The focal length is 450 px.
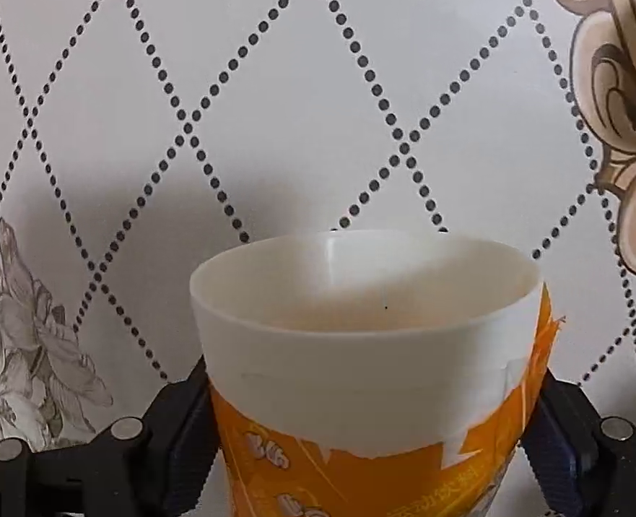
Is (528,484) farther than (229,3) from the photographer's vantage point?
Yes

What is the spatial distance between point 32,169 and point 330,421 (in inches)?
5.55

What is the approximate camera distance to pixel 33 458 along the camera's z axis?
0.235 feet

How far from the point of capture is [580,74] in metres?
0.114

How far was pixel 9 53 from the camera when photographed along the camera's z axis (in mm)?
124

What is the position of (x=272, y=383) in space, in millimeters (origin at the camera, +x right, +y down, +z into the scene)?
(-8, 20, 69)

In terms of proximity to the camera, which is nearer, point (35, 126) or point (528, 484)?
point (35, 126)

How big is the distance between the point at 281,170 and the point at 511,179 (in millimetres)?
71

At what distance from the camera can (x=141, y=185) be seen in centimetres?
13.6

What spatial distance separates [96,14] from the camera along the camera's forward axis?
0.119 m

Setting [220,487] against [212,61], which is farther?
[220,487]

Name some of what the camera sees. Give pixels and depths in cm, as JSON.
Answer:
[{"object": "orange-banded white cup", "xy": [364, 367], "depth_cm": 6.5}, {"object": "patterned tablecloth", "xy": [220, 20], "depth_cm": 11.8}]

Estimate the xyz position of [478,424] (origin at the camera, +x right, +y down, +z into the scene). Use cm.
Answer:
(2.7, 2.9, 7.0)

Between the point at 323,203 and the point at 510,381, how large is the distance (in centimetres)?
8.0

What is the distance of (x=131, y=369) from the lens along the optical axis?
159 mm

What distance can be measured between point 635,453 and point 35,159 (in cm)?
19.3

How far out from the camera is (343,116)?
12.5 centimetres

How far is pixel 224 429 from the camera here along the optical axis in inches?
3.28
